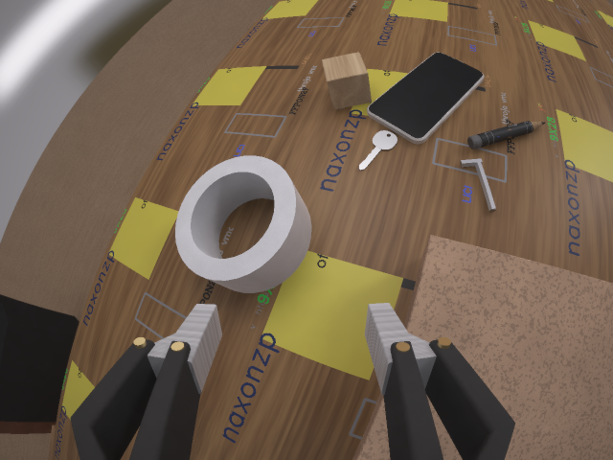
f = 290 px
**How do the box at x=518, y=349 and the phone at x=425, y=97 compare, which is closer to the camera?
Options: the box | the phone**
the box

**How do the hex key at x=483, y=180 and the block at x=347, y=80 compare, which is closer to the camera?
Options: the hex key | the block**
the hex key

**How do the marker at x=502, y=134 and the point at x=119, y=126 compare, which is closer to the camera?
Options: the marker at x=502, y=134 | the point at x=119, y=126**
the marker at x=502, y=134

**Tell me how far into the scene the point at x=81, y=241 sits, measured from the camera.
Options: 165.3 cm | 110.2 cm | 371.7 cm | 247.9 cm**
165.3 cm

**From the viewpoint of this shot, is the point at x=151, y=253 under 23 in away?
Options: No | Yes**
Yes

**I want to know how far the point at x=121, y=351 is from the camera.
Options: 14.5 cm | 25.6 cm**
25.6 cm

